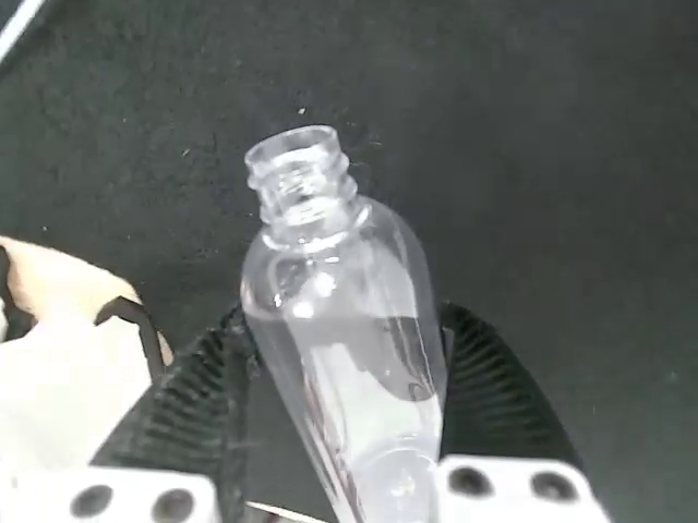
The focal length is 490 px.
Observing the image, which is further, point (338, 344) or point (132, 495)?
point (338, 344)

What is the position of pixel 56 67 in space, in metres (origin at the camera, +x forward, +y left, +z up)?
(0.146, 0.085, 0.056)

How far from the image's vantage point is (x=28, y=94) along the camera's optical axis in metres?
0.150

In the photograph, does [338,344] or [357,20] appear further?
[357,20]

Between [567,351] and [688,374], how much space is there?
2.09 inches

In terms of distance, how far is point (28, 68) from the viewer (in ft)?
0.480

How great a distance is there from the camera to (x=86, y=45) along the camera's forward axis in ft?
0.472

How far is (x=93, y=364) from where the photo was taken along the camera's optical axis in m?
0.190

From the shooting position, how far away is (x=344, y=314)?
11.6 centimetres

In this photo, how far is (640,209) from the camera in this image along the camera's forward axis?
0.573 feet

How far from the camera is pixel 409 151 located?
0.160 metres

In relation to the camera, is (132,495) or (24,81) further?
(24,81)

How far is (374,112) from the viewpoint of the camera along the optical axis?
0.154m

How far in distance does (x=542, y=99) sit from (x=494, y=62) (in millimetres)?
20

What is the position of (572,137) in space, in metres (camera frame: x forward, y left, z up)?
(0.161, -0.074, 0.038)

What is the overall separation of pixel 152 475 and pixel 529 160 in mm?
141

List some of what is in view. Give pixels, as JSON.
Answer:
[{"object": "clear open-necked bottle", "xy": [327, 271]}]

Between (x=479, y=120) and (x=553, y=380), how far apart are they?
0.121 meters
